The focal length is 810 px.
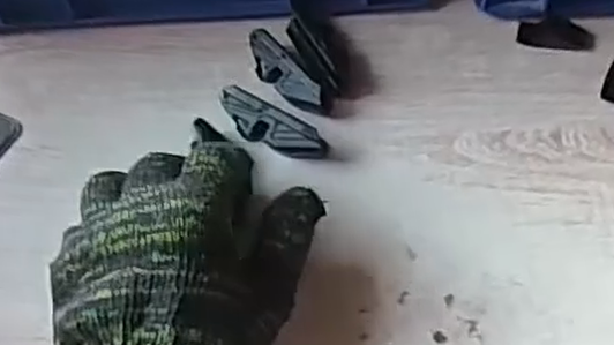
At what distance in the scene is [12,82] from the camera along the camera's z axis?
0.528m

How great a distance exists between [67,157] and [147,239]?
153 millimetres

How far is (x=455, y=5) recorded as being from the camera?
525 mm

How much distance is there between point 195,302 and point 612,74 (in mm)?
282

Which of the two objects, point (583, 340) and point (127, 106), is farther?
point (127, 106)

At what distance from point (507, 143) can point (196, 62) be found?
200 millimetres

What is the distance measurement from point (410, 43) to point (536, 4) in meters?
0.082

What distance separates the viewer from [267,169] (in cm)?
46.3

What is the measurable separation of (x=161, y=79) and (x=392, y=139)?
0.154m

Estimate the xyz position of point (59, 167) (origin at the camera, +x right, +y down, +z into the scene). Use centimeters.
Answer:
(-14.7, -0.3, 49.0)

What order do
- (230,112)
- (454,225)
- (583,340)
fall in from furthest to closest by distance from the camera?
(230,112) > (454,225) > (583,340)

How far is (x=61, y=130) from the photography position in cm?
50.4

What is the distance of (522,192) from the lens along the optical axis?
441 mm

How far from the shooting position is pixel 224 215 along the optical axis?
39.1 cm

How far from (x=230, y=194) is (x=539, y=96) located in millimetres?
199

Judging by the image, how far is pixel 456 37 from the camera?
1.677 feet

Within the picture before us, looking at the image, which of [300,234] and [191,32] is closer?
[300,234]

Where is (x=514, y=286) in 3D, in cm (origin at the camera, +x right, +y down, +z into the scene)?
(10.5, 5.8, 41.1)

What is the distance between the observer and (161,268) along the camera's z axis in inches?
14.13

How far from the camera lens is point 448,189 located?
0.446 metres

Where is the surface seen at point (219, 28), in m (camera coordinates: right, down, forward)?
(-0.057, -0.095, 0.535)

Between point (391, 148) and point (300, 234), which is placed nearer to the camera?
point (300, 234)

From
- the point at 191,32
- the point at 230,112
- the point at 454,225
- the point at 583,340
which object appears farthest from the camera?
the point at 191,32
